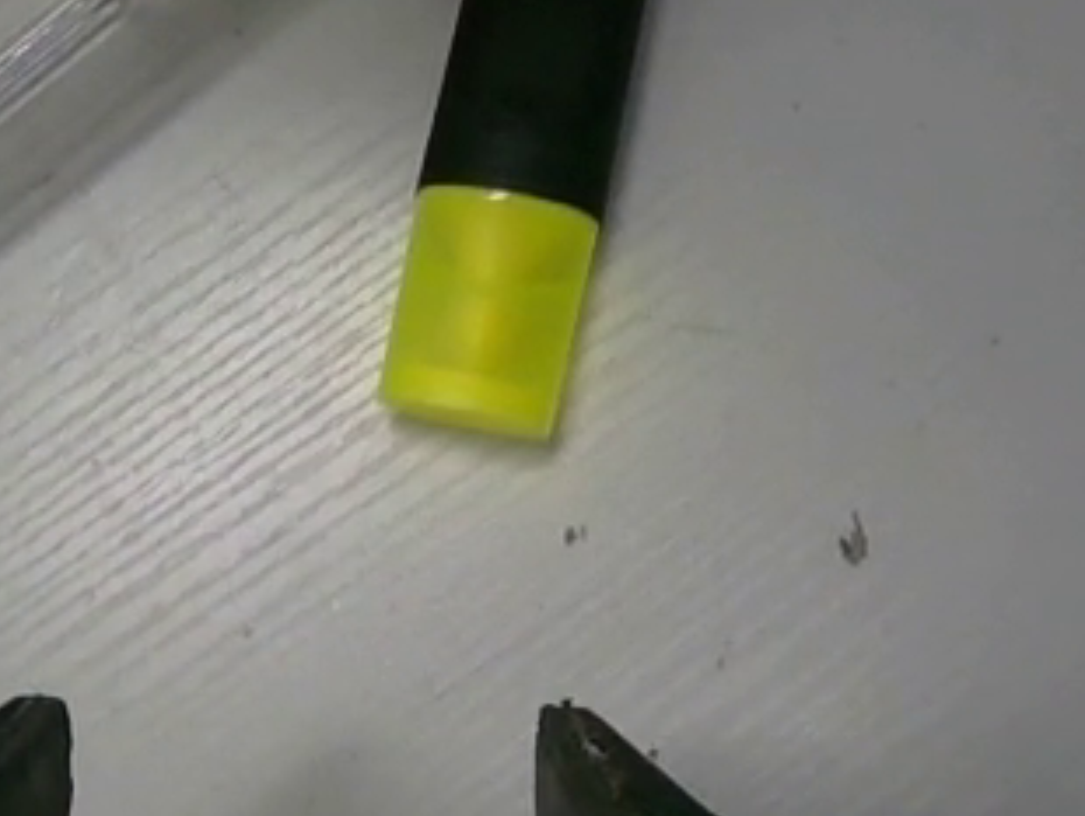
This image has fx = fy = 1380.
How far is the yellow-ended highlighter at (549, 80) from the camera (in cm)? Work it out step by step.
Physical size ~ 2.6 cm
Endpoints: (450, 59), (628, 97)
Size in pixels = sqrt((628 - 450)**2 + (97 - 59)**2) = 182 px
Distance from the camera = focal length * physical size / size in pixels = 1380 * 2.6 / 182 = 19.7 cm
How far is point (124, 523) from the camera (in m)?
0.215
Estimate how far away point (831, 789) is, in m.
0.199
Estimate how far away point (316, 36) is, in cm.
21.4
